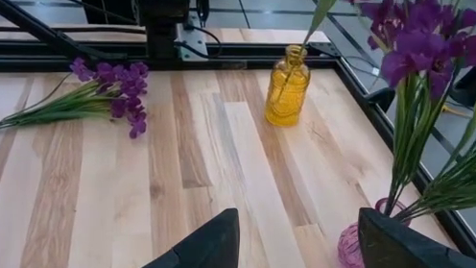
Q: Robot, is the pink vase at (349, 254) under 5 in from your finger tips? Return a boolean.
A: false
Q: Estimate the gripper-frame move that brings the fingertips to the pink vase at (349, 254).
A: right by 3.2 in; down by 6.4 in; forward by 8.1 in
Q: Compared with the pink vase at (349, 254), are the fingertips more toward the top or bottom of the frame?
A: top
